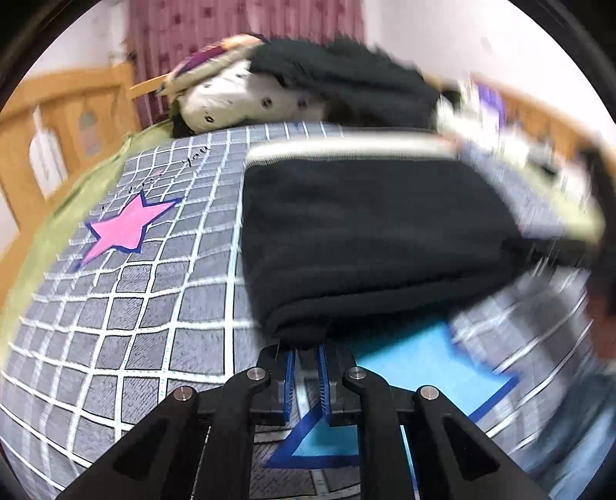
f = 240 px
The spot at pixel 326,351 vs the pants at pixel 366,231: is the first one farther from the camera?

No

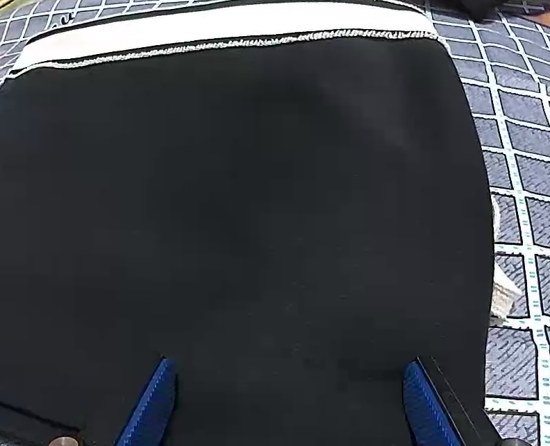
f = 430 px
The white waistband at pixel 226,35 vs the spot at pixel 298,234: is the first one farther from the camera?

Yes

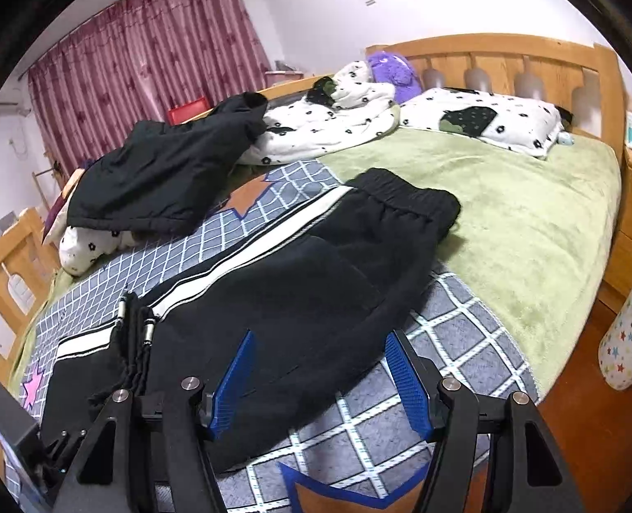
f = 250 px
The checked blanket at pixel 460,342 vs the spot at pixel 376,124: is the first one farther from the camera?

No

